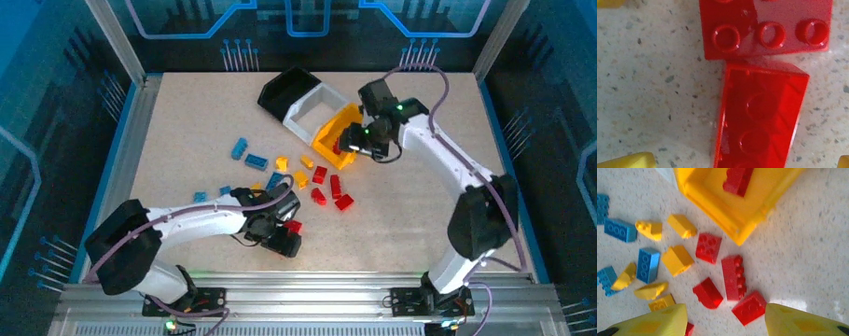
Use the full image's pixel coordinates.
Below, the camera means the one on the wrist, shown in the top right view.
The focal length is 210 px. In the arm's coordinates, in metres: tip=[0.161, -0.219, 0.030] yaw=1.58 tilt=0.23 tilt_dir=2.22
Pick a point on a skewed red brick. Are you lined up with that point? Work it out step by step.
Skewed red brick: at (756, 140)
Spot straight below the gripper: (745, 162)
Gap right in the picture ≈ 0.005 m
Gap up in the picture ≈ 0.012 m
Picture right, in the arm's axes = (cos(yaw), sin(yaw)) = (cos(1.58), sin(1.58)) = (-0.009, 1.000)
Picture up, in the arm's axes = (-sin(yaw), cos(yaw)) = (-1.000, -0.009)
Move = gap right * picture right + gap up * picture up = 0.005 * (-0.009, 1.000) + 0.012 * (-1.000, -0.009) = (-0.012, 0.005) m
New position = tip + move = (0.161, -0.219) + (-0.012, 0.005) = (0.149, -0.214) m
Distance to move = sqrt((-0.012)^2 + 0.005^2) = 0.013 m
Lined up (within 0.02 m)? 0.013 < 0.02, so yes
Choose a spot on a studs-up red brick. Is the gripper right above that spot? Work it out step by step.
Studs-up red brick: at (767, 9)
Spot straight below the gripper: (745, 162)
Gap right in the picture ≈ 0.007 m
Gap up in the picture ≈ 0.065 m
Picture right, in the arm's axes = (cos(yaw), sin(yaw)) = (cos(1.58), sin(1.58)) = (-0.009, 1.000)
Picture up, in the arm's axes = (-sin(yaw), cos(yaw)) = (-1.000, -0.009)
Move = gap right * picture right + gap up * picture up = 0.007 * (-0.009, 1.000) + 0.065 * (-1.000, -0.009) = (-0.065, 0.006) m
New position = tip + move = (0.161, -0.219) + (-0.065, 0.006) = (0.096, -0.213) m
Distance to move = sqrt((-0.065)^2 + 0.006^2) = 0.065 m
Lined up (within 0.02 m)? 0.065 >= 0.02, so no
